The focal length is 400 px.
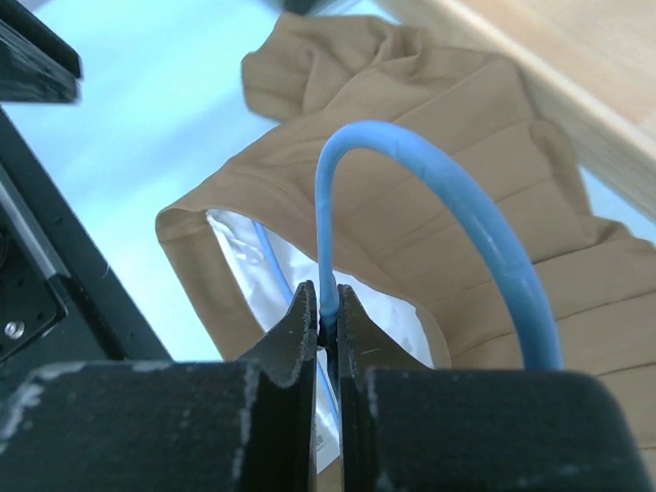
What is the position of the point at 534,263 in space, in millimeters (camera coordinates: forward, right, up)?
(292, 148, -11)

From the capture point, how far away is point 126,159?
15.58 inches

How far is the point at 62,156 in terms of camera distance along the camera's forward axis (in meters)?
0.405

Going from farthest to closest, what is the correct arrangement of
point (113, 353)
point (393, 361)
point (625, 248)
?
point (113, 353), point (625, 248), point (393, 361)

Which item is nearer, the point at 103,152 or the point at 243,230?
the point at 243,230

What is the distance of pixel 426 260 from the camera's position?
0.303m

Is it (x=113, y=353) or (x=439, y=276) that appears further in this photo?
(x=113, y=353)

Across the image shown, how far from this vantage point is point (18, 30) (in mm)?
163

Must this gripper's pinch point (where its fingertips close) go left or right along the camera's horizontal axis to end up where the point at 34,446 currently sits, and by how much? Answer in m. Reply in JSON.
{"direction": "left", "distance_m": 0.022}

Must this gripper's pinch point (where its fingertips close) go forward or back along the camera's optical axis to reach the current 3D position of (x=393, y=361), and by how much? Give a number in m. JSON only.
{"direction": "back", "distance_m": 0.069}

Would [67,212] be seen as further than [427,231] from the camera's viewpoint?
Yes

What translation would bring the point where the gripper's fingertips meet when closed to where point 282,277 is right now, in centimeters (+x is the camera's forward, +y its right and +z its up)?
(16.3, -3.8, -0.5)

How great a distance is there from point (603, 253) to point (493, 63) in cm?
18.0

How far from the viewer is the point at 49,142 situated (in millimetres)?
412

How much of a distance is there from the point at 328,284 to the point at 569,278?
0.755 feet

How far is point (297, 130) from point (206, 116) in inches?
4.82

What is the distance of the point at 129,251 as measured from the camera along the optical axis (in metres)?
0.365

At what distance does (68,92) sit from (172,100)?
0.266m

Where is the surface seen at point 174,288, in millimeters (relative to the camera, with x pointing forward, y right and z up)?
(349, -138, -35)

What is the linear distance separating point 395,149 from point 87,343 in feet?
1.173

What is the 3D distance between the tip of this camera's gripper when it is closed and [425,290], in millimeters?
166

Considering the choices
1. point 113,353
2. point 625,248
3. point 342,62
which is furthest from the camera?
point 342,62

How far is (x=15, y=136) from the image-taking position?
1.383ft

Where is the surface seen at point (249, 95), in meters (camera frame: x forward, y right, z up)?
(0.387, -0.081, 0.148)

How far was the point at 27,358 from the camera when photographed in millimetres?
337

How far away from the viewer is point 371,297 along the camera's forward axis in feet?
1.040

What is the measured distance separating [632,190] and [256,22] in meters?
0.401
